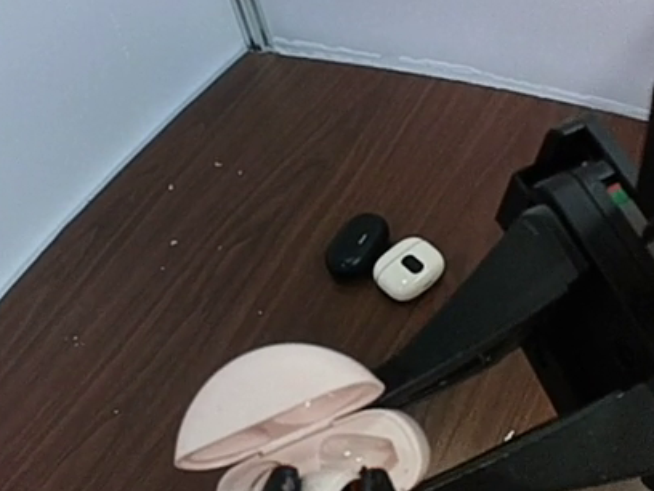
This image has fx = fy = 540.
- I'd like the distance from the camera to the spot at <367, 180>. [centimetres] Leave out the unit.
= 52.1
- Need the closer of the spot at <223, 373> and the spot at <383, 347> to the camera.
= spot at <223, 373>
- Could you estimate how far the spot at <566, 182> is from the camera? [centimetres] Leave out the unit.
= 11.4
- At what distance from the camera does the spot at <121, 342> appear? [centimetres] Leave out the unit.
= 45.7
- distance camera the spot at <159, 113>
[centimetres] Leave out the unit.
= 68.5
